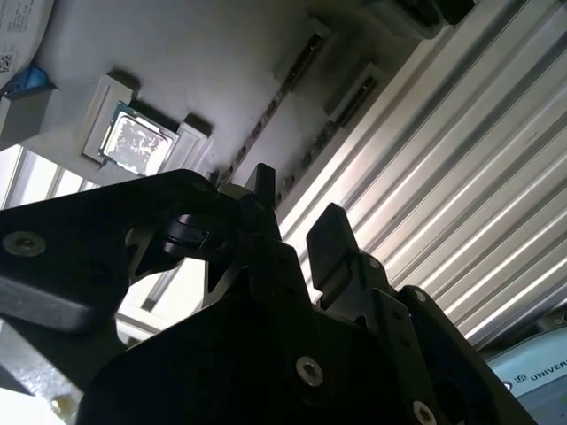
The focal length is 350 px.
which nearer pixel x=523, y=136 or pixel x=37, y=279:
Pixel x=37, y=279.
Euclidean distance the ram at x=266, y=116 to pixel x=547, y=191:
0.21 m.
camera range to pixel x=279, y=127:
0.21 m.
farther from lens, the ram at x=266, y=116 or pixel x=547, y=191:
Pixel x=547, y=191.
